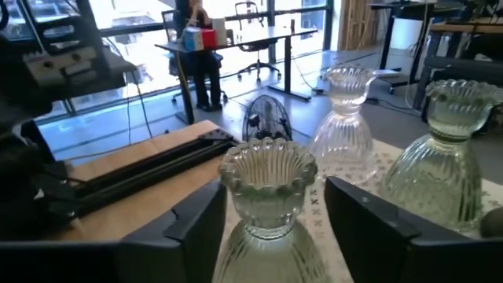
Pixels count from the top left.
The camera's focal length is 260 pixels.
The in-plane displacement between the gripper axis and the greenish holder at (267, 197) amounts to 6 mm left and 0 mm down.
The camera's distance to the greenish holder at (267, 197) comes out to 100 mm.
